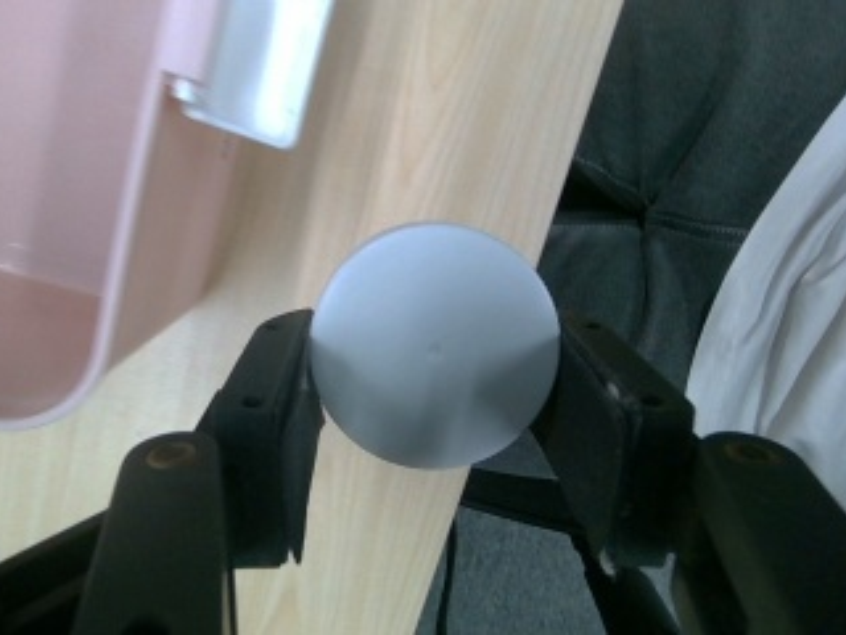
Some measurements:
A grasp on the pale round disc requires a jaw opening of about four centimetres.
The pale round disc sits nine centimetres from the camera.
